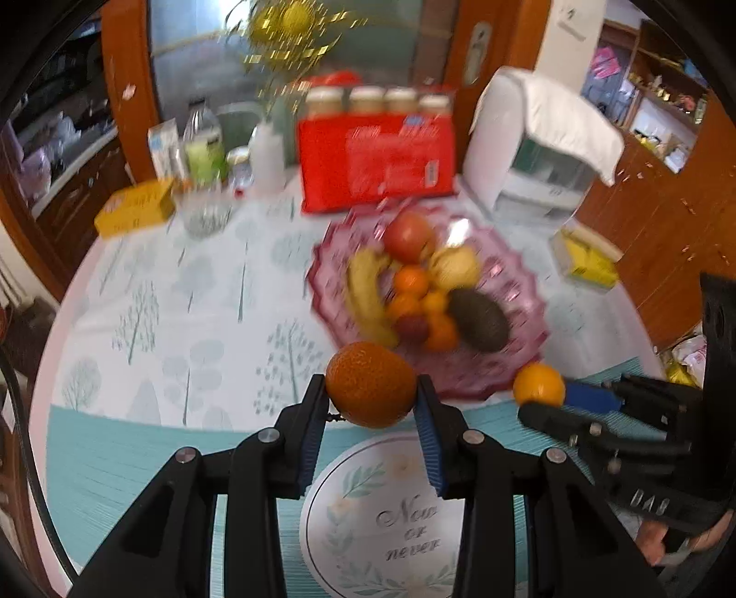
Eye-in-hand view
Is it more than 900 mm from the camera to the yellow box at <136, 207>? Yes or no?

no

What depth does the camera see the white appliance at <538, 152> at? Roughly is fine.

363 mm

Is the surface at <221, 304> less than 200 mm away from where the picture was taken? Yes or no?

no

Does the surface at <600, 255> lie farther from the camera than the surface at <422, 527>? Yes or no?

yes

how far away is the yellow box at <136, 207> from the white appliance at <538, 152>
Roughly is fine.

726 mm

